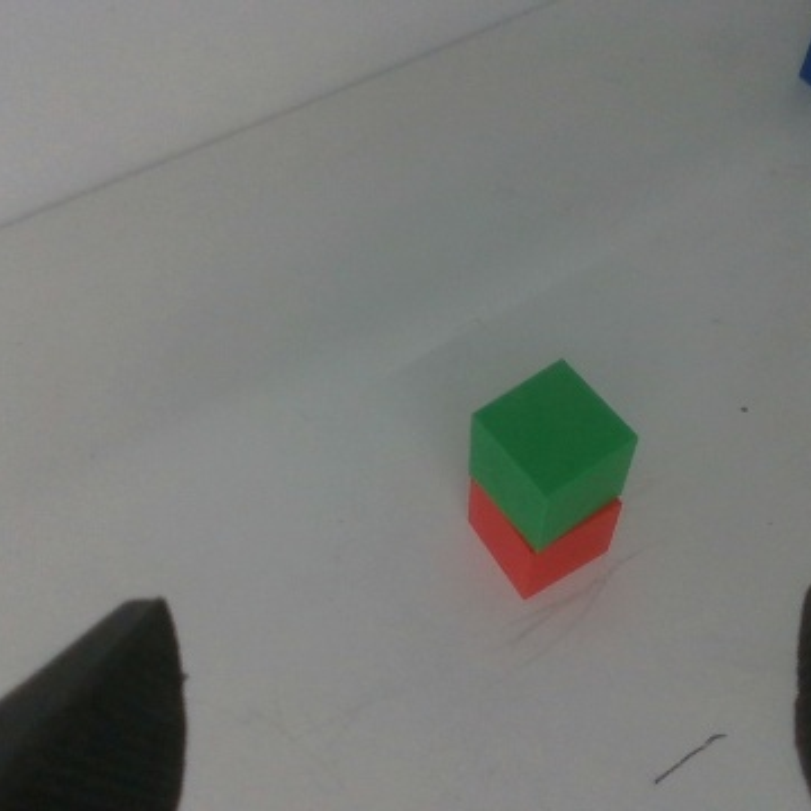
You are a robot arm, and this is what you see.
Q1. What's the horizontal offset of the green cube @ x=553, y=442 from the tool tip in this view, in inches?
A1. Right by 1.2 inches

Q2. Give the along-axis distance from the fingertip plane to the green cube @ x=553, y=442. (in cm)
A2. About 27.5 centimeters

